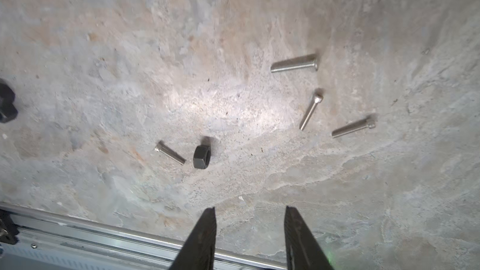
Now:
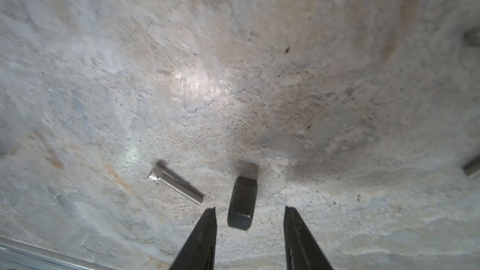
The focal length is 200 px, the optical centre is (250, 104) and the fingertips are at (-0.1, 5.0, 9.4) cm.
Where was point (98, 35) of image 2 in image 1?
[129, 80]
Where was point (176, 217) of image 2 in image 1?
[172, 178]
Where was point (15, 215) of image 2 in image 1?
[74, 193]
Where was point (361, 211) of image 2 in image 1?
[266, 158]
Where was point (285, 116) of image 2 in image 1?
[215, 109]
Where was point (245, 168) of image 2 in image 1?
[203, 139]
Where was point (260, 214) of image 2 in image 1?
[217, 168]
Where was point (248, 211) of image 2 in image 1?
[201, 157]
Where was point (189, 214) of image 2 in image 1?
[179, 174]
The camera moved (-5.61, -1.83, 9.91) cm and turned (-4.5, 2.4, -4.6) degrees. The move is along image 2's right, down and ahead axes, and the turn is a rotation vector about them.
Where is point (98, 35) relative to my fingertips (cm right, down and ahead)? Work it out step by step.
Match in image 1: (129, 80)
Lens distortion: small, but non-square pixels can throw off triangulation
Depth by eye ≈ 8.4 cm
Right of the camera ≈ -6.4 cm
Down from the camera ≈ -2.7 cm
From the fingertips = (right, down, depth) - fingertips = (-6.4, -2.7, 8.4) - (-0.1, 5.0, 9.4) = (-6.3, -7.7, -1.0) cm
Between the fingers? no
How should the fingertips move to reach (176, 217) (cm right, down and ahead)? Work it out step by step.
Match in image 1: (172, 178)
Lens distortion: small
Corrected for the turn = (172, 178) rotated by (4.5, -2.4, 4.6) degrees = (159, 155)
Shift in y = 155 - 217 = -62 px
Pixels from centre = 155 - 104 = 51 px
Depth = (focal length · move down - pixels from centre · move ahead) / shift = (200 · (-1.83) - 51 · 9.91) / (-62) = (-366 - 505.41) / (-62) = -871.41 / (-62) = 14.1 cm
Right of the camera ≈ -5.1 cm
Down from the camera ≈ 7.5 cm
From the fingertips = (right, down, depth) - fingertips = (-5.1, 7.5, 14.1) - (-0.1, 5.0, 9.4) = (-5.0, 2.5, 4.7) cm
Between the fingers? no
